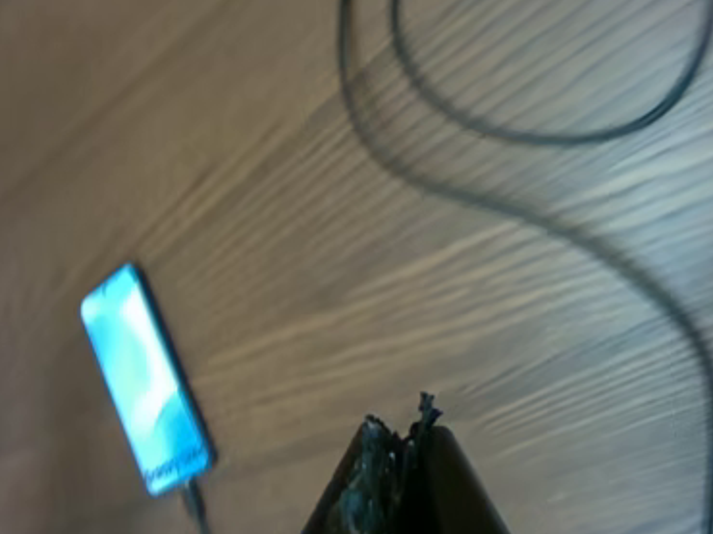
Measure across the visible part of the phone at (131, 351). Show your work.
Real size ≈ 15.7 cm
Edges: (103, 282), (185, 480)
Apparent size = √((185 − 103)² + (480 − 282)²) = 214 px
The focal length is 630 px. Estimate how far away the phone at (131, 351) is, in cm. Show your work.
Depth = focal length × real size / apparent size = 630 × 15.7 / 214 = 46.2 cm
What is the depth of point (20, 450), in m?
0.55
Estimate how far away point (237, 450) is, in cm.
42.4
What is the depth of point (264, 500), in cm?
41.5
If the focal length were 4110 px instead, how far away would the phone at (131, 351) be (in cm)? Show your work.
Depth = focal length × real size / apparent size = 4110 × 15.7 / 214 = 301.5 cm
